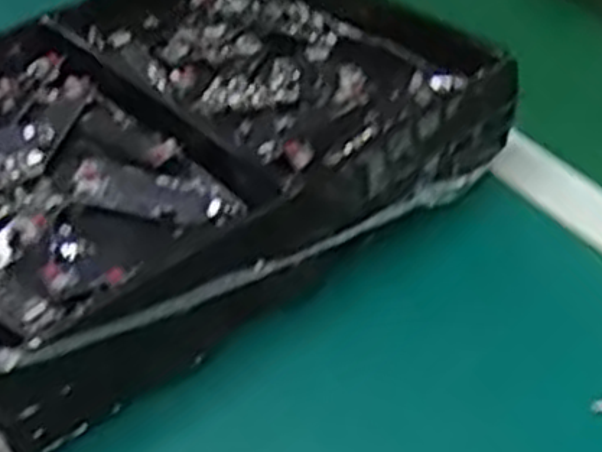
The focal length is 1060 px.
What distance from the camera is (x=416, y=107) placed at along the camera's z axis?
2.185 feet

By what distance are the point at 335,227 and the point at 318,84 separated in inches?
4.83

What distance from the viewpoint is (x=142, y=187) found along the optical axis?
0.618m

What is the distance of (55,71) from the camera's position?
71.2cm

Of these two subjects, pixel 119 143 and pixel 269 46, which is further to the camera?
pixel 269 46

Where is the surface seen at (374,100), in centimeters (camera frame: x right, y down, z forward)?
(4.7, -8.0, 67.3)

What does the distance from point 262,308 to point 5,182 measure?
167mm

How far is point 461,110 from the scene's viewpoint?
0.659 m

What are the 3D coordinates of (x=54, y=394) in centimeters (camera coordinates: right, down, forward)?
(-11.7, 8.0, 51.0)

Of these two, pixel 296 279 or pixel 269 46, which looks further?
pixel 269 46

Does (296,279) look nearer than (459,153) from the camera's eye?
Yes

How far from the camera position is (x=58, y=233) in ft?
1.893

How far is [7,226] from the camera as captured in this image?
0.585m

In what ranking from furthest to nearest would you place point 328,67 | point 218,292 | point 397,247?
1. point 328,67
2. point 397,247
3. point 218,292

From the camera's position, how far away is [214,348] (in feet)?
1.889

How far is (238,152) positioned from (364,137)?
0.248 ft

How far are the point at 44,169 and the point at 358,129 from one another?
18.9 centimetres

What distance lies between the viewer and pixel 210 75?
0.709m

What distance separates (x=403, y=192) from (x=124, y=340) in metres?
0.199

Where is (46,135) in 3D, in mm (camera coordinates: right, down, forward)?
(-156, -56, 653)

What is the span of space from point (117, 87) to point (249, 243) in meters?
0.190

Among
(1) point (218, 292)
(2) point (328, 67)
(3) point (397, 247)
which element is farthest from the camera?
(2) point (328, 67)

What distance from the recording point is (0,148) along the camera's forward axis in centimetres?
63.9
